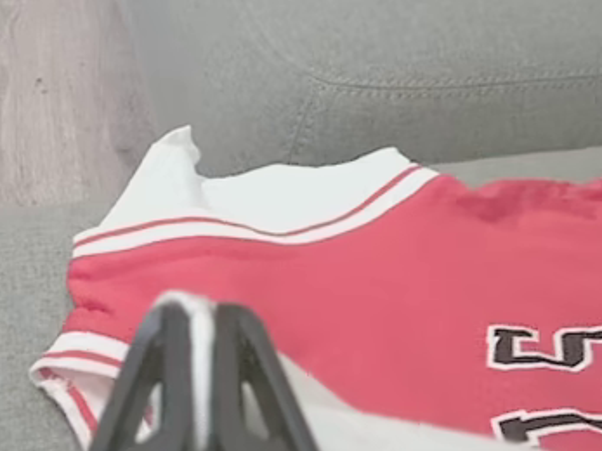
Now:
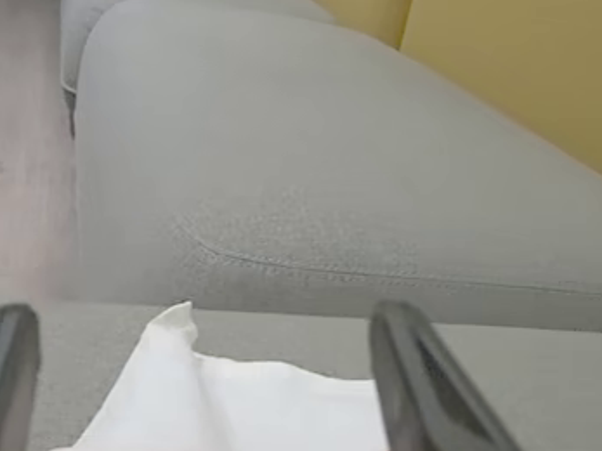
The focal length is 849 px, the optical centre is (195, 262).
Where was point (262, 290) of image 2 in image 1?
[388, 120]
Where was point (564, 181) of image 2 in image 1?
out of view
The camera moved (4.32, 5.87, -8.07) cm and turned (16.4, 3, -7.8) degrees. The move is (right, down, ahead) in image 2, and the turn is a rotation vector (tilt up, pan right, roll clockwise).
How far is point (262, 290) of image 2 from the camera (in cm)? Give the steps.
Same point in image 1: (388, 120)
Lens distortion: small
With the camera's turn undone = (388, 120) rotated by (-16.4, -3, 7.8) degrees = (342, 389)
Shift in y = 389 - 290 = 99 px
Pixels from centre = 389 - 262 = 127 px
Depth = (focal length * move down - pixels from centre * move ahead) / shift = (849 * 5.87 - 127 * (-8.07)) / 99 = (4983.63 - (-1024.89)) / 99 = 6008.52 / 99 = 60.7 cm
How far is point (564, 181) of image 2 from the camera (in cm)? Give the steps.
Same point in image 1: out of view, so can't triangulate
Estimated depth: about 84.3 cm
